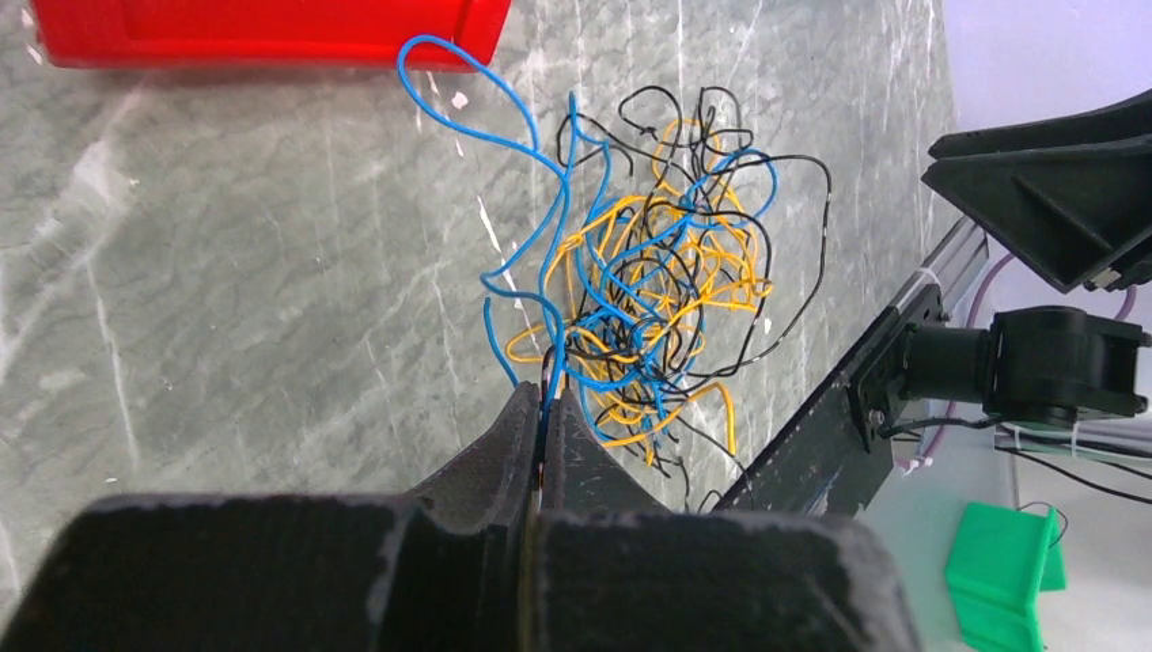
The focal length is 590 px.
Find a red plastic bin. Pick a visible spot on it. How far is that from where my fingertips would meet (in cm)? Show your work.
Where the fingertips would meet: pixel (550, 398), depth: about 14.9 cm
Red plastic bin: pixel (98, 33), depth: about 13.1 cm
Ahead = object depth - fingertip depth = 13.1 - 14.9 = -1.8 cm
Right of the fingertips: about -10.2 cm
Down from the fingertips: about -8.5 cm
Distance = sqrt(ahead^2 + right^2 + down^2) = sqrt((-1.8)^2 + (-10.2)^2 + (-8.5)^2) = 13.4 cm
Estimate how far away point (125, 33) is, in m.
0.135
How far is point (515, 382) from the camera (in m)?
0.252
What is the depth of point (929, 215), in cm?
57.5
